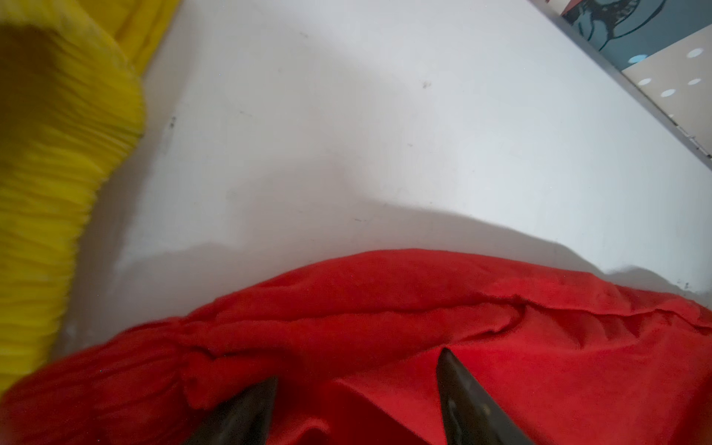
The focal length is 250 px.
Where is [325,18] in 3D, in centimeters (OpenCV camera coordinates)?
(-1.3, -8.2, 10.9)

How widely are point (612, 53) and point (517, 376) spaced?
26.5cm

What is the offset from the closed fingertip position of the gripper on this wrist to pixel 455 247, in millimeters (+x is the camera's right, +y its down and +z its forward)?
(56, -36, 42)

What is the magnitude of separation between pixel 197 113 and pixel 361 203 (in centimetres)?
7.2

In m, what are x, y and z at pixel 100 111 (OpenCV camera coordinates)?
(-0.073, -0.028, 0.072)

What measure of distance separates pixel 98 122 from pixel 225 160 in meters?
0.04

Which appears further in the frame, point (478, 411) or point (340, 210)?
point (340, 210)

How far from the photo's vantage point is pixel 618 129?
19.4cm

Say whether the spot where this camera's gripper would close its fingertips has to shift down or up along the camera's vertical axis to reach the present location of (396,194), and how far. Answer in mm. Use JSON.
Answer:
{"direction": "up", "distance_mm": 61}

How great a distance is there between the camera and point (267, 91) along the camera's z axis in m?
0.10

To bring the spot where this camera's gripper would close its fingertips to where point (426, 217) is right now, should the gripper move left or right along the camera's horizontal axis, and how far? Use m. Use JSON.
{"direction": "right", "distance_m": 0.038}

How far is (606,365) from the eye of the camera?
6.80 inches

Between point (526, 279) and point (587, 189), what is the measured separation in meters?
0.10

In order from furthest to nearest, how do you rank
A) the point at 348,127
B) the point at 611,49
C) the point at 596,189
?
the point at 611,49, the point at 596,189, the point at 348,127

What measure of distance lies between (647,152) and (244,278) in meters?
0.32

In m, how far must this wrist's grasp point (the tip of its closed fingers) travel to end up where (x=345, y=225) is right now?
0.05

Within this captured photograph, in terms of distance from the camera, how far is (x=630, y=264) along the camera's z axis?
7.87 inches

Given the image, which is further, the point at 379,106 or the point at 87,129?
the point at 379,106

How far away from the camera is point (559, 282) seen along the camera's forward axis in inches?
5.78

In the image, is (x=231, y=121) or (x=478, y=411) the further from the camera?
(x=231, y=121)

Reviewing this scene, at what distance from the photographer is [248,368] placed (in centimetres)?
8.0

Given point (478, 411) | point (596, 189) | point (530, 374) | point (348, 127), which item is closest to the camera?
point (478, 411)

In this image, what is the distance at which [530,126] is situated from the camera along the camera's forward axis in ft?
0.52

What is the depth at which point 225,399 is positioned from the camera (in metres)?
0.07

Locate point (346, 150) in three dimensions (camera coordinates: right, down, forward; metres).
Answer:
(-0.003, -0.028, 0.113)

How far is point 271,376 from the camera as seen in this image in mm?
88
